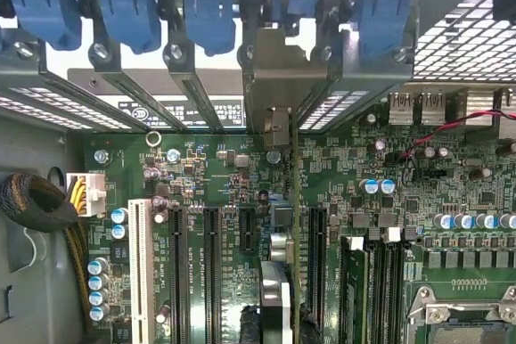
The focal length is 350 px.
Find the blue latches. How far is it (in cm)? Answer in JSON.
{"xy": [210, 22], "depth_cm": 8.4}
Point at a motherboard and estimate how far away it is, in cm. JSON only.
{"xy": [216, 176], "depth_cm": 20.6}
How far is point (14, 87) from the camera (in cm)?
10.6
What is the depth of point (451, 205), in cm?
21.0
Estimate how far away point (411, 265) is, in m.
0.212
